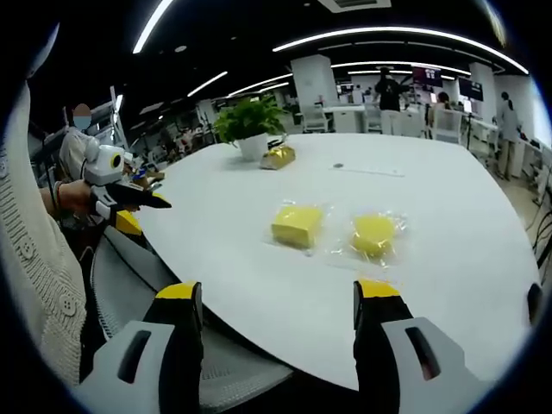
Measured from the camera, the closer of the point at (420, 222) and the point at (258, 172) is the point at (420, 222).
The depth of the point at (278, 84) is 4765 millimetres.
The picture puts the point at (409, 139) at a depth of 813 millimetres.
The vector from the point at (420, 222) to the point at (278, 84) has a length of 5817 millimetres.
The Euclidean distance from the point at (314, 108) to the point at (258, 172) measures 3066 millimetres.
